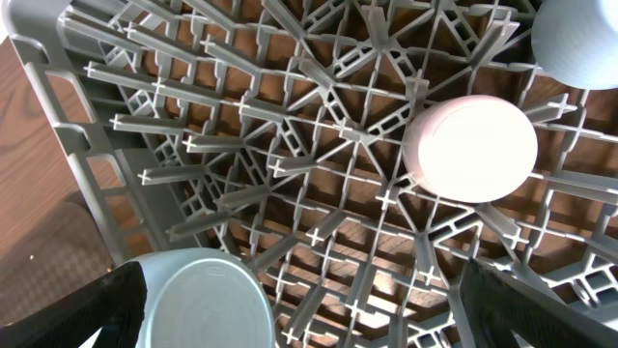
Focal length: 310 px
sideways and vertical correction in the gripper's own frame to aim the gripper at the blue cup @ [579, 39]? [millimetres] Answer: right: 139, then up: 67
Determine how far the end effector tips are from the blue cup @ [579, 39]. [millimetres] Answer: 185
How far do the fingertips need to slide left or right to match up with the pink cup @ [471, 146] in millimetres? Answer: right: 87
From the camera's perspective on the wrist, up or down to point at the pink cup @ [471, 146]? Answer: up
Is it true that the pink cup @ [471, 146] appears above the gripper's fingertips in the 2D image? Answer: yes
